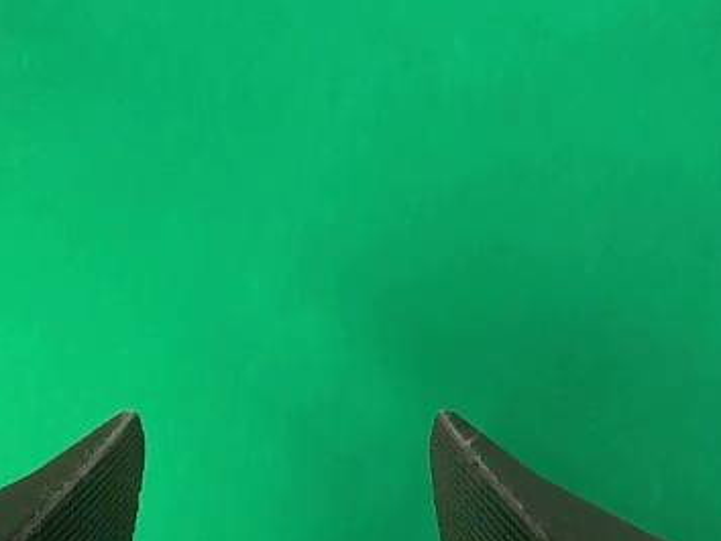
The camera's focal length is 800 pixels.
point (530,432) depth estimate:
215mm.
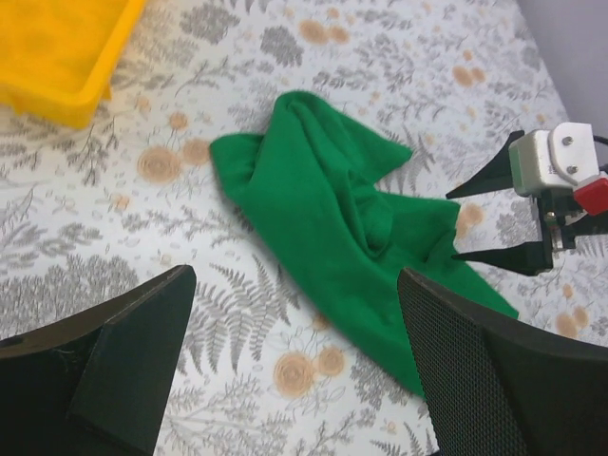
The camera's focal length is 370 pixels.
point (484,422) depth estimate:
80mm.
